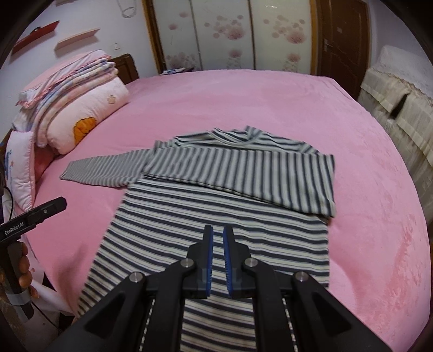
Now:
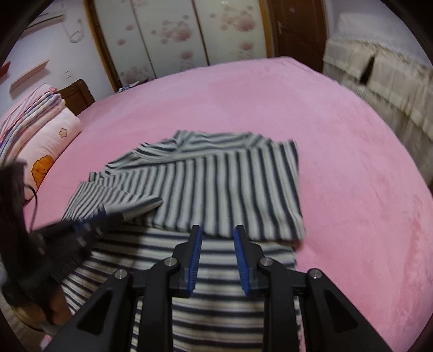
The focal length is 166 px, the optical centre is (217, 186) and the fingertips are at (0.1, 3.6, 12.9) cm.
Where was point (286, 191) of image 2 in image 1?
[326, 186]
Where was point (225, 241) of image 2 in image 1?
[286, 210]
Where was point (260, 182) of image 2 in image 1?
[310, 176]
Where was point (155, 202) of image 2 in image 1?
[232, 175]
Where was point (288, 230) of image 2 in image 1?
[326, 210]
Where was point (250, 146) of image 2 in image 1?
[304, 152]
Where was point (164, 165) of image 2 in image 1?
[237, 149]
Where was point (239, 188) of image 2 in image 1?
[296, 178]
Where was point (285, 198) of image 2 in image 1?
[325, 190]
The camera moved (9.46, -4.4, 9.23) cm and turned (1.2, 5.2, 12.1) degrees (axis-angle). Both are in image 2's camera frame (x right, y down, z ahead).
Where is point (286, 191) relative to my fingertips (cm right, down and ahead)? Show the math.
In image 1: (326, 186)
Lens distortion: too large to triangulate
Depth ≈ 21.3 cm
Right of the camera ≈ 9.4 cm
Down from the camera ≈ 0.7 cm
From the fingertips = (right, down, depth) - fingertips = (9.4, 0.7, 21.3) - (0.1, 3.6, 12.9) = (9.3, -2.9, 8.4) cm
Is that point where the fingertips would close? no
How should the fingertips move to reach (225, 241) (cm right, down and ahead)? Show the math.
In image 1: (286, 210)
Lens distortion: too large to triangulate
Depth ≈ 19.5 cm
Right of the camera ≈ 1.0 cm
Down from the camera ≈ 6.8 cm
From the fingertips = (right, down, depth) - fingertips = (1.0, 6.8, 19.5) - (0.1, 3.6, 12.9) = (0.9, 3.2, 6.6) cm
Is that point where the fingertips would close? no
